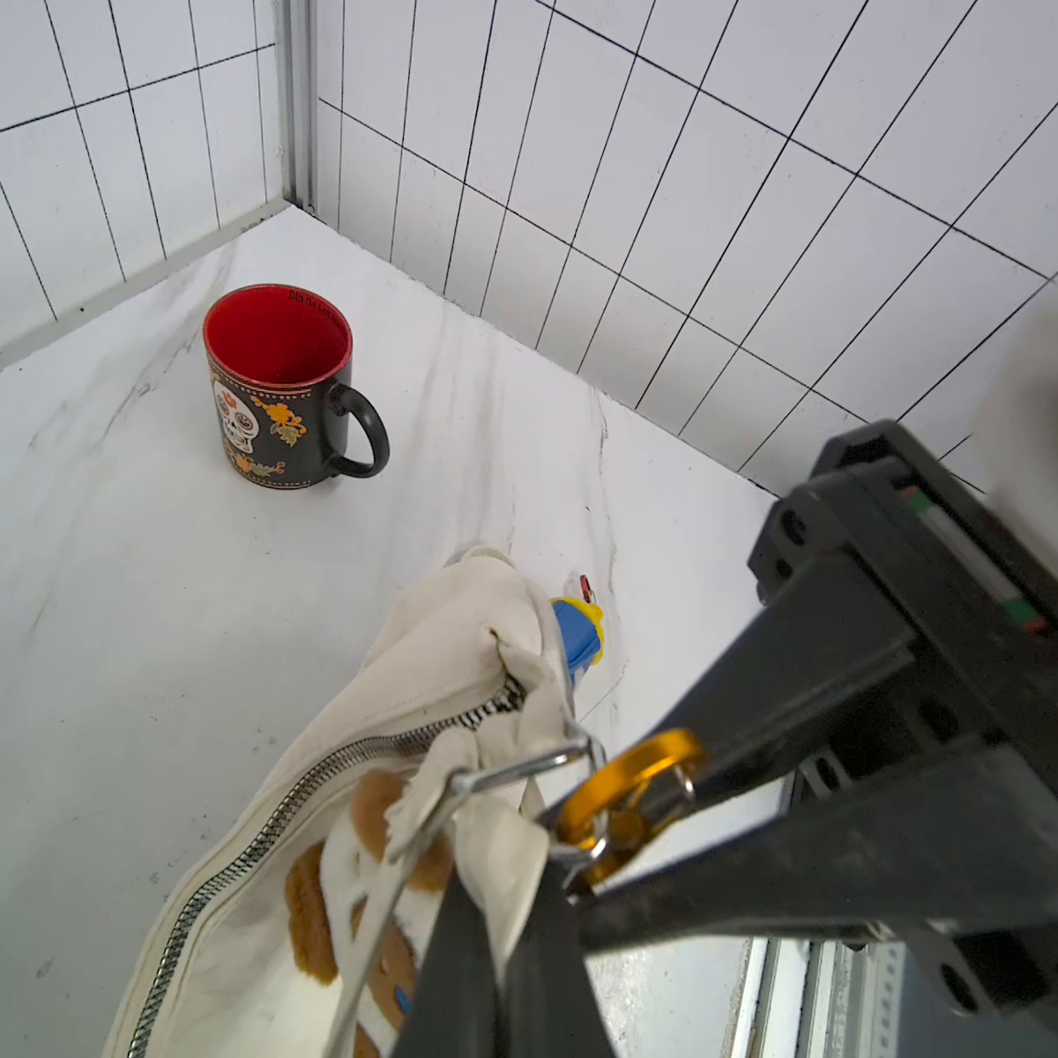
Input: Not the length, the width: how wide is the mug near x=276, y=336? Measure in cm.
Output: Something like 9.5 cm.
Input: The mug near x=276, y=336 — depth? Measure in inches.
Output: It's 18.0 in away.
